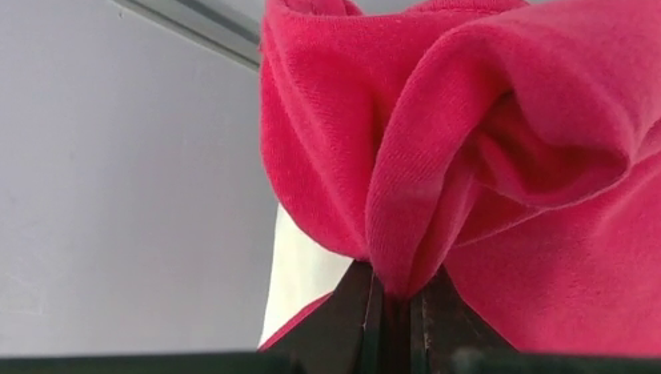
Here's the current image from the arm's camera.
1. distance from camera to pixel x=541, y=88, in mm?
99 mm
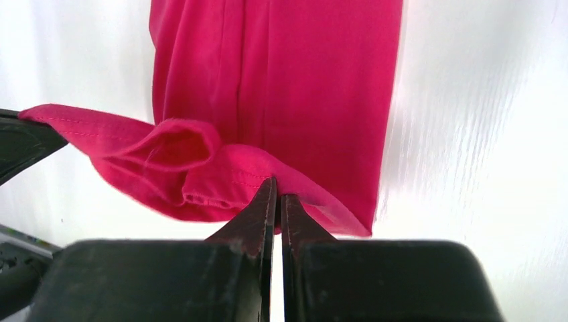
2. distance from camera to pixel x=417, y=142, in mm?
203 mm
